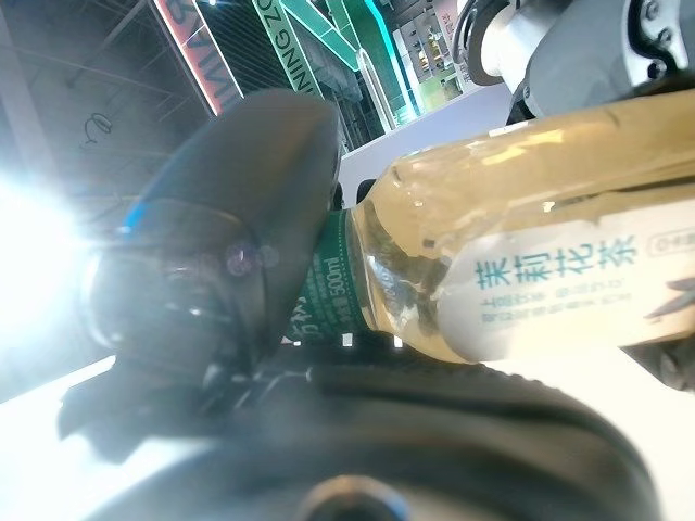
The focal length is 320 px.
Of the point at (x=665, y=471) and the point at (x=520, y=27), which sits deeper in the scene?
When the point at (x=665, y=471) and the point at (x=520, y=27) are compared by camera distance, the farther is the point at (x=665, y=471).
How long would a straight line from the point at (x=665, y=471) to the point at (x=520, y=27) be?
The straight-line distance between the point at (x=665, y=471) and the point at (x=520, y=27) is 31.3 centimetres.
